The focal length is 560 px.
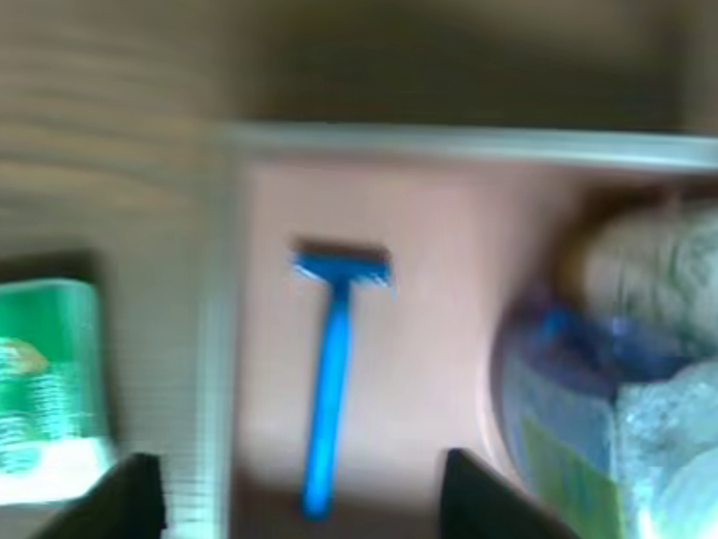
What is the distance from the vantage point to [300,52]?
234mm

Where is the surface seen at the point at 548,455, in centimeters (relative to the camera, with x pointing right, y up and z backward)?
(6.8, -6.7, -21.0)

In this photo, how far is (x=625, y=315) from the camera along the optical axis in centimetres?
19.8

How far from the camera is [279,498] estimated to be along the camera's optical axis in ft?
0.81

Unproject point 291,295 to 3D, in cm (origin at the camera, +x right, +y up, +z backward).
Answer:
(-3.0, -1.1, -24.1)

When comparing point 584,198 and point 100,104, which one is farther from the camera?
point 584,198

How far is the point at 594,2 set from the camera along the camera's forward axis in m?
0.25

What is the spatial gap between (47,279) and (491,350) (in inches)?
7.73

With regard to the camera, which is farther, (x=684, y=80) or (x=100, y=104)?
(x=684, y=80)

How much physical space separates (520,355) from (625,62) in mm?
134

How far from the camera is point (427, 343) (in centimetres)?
25.1

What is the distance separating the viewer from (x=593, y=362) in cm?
20.2

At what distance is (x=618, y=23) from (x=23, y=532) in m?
0.34

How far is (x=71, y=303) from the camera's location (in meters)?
0.20

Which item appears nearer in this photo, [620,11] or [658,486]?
[658,486]

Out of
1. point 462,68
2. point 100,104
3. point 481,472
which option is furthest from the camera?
point 462,68

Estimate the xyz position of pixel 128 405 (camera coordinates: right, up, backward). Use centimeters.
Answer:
(-10.1, -6.0, -23.4)

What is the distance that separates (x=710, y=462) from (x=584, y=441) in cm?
3.7

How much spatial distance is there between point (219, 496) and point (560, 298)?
172 millimetres

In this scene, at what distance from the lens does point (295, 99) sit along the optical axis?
235 millimetres

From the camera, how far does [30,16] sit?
8.53 inches

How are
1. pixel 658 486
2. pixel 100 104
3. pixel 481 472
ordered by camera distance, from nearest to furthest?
pixel 481 472, pixel 658 486, pixel 100 104

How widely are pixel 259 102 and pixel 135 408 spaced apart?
5.64 inches
